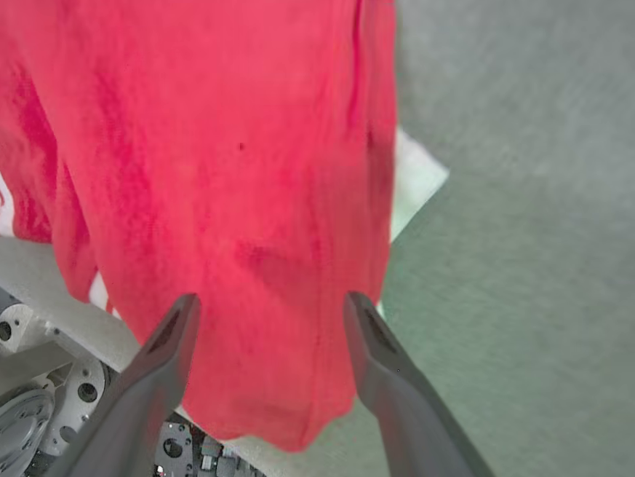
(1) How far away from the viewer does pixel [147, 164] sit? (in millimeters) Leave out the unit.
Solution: 147
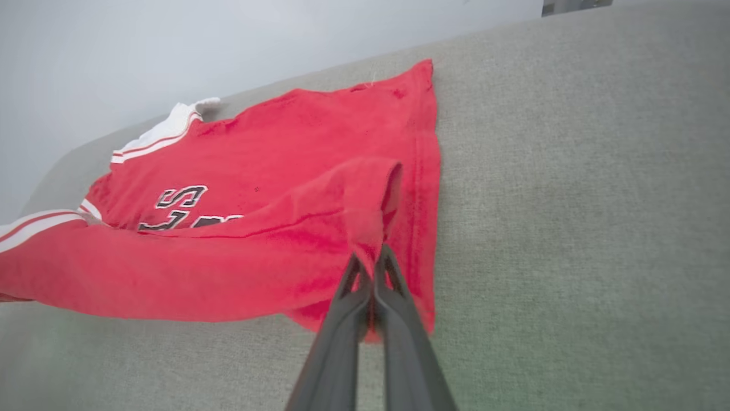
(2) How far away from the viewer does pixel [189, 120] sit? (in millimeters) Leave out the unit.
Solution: 388
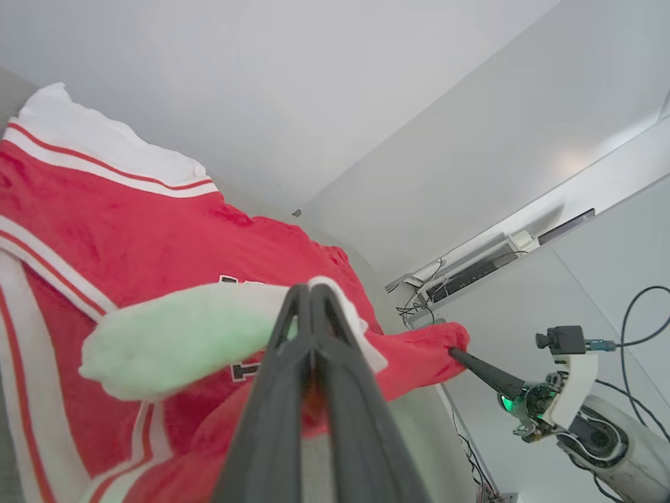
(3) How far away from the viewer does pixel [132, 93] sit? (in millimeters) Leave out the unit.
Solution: 425
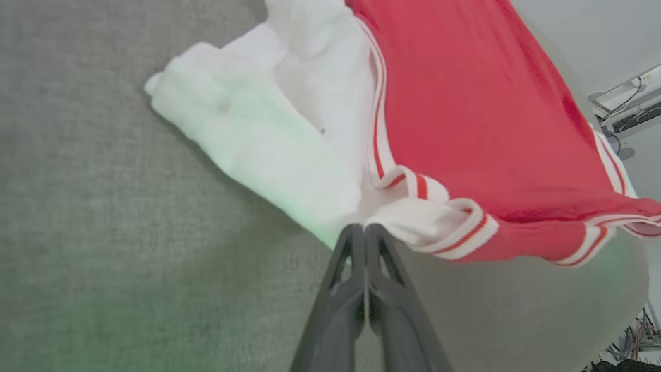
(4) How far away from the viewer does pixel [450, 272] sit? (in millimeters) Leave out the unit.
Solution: 203
